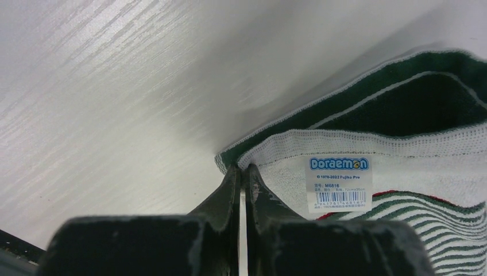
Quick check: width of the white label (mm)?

Roughly 40 mm

